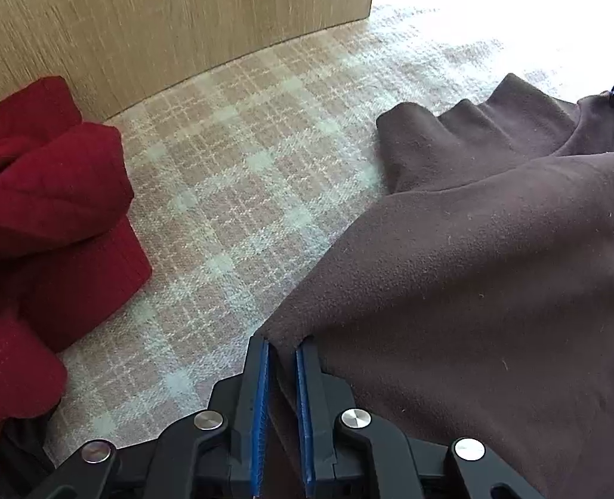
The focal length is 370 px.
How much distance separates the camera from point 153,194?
197 mm

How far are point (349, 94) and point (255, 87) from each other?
63mm

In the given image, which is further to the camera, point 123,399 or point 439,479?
point 123,399

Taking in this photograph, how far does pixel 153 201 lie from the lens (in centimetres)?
19.6

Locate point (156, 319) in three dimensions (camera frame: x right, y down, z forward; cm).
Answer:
(-7.7, 3.6, 17.7)

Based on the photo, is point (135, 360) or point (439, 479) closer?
point (439, 479)

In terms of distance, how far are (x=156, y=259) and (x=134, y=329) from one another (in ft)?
0.130

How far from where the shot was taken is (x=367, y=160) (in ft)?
0.705

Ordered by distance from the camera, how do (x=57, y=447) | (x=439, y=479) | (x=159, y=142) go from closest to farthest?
1. (x=439, y=479)
2. (x=57, y=447)
3. (x=159, y=142)

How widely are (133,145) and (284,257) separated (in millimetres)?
120

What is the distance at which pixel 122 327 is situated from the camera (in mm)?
173

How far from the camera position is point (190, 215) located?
19.5 cm

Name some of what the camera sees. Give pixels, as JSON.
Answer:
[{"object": "brown garment", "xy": [527, 264]}]

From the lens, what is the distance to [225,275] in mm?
187

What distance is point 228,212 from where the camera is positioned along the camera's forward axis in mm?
198

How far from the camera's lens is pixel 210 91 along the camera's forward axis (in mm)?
223

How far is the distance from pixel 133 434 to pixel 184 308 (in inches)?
2.87

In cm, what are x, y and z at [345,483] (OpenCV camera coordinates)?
(0.9, 4.9, 6.7)
